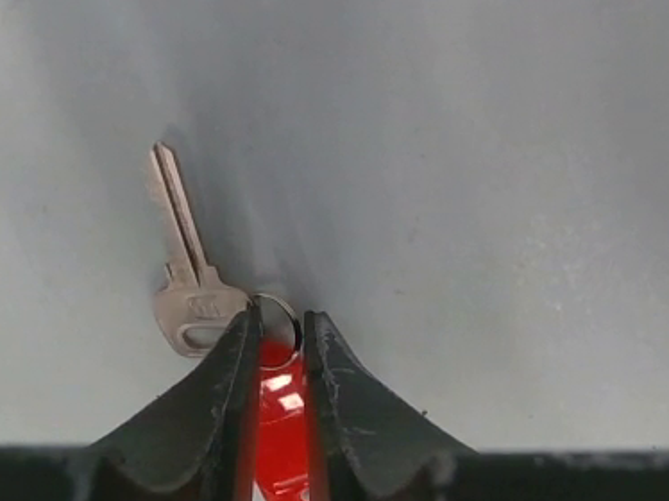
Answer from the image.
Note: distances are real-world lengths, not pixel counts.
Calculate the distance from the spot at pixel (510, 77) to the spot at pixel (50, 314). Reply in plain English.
The segment joining the spot at pixel (510, 77) and the spot at pixel (50, 314) has a length of 11.7 centimeters.
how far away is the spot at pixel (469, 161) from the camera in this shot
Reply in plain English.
Measured from the camera, the spot at pixel (469, 161) is 13.4 centimeters away.
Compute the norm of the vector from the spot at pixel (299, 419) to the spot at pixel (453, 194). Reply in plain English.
The spot at pixel (299, 419) and the spot at pixel (453, 194) are 5.9 centimeters apart.
